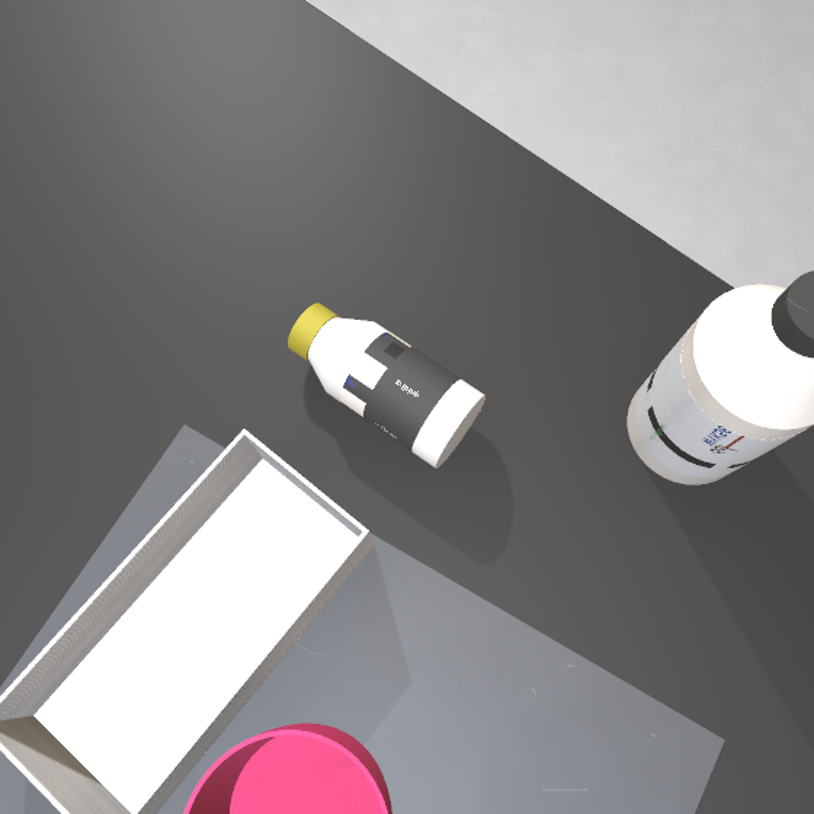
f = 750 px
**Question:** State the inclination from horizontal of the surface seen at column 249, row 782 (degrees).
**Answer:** 0

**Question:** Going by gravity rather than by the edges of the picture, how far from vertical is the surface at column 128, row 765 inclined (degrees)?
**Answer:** 90

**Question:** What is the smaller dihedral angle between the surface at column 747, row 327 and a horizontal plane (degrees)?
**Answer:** 56

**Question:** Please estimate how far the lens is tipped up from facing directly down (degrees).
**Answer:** 18

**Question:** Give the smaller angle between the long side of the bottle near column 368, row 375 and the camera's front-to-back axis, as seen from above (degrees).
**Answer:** 52

